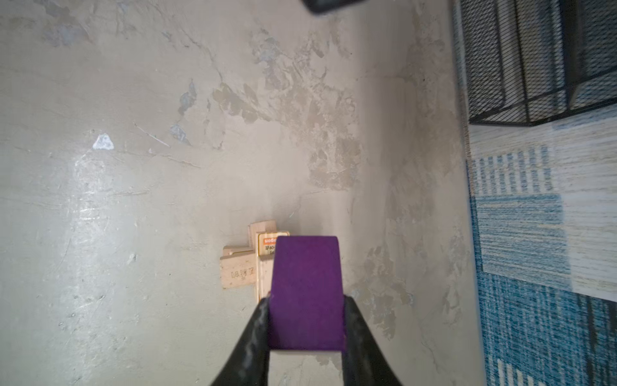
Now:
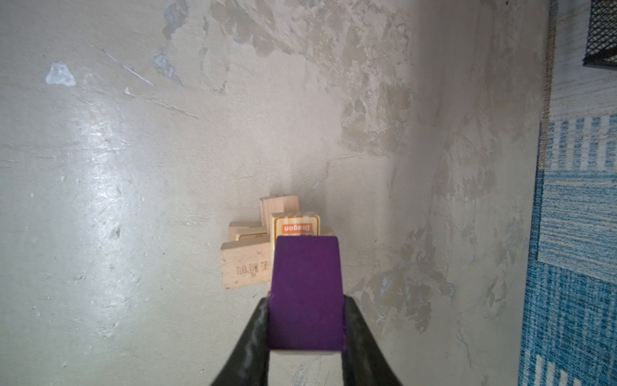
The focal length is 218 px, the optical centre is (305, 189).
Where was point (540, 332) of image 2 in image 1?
[496, 336]
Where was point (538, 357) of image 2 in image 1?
[499, 361]
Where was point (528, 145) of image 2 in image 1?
[457, 177]
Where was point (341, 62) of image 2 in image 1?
[306, 124]
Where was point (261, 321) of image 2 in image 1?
on the gripper
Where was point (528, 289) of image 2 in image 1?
[481, 298]
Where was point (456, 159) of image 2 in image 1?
[400, 190]
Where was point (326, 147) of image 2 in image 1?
[298, 185]
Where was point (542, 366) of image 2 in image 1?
[503, 369]
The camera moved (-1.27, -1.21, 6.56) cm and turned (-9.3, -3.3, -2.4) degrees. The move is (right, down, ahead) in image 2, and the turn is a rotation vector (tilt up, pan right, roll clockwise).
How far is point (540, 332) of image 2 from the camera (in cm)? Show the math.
Match in image 1: (496, 336)
Lens distortion: small, but non-square pixels can throw off triangulation
Depth ~ 34.0 cm
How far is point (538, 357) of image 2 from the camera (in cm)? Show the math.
Match in image 1: (499, 361)
Lens distortion: small, but non-square pixels can throw off triangulation
Depth ~ 34.3 cm
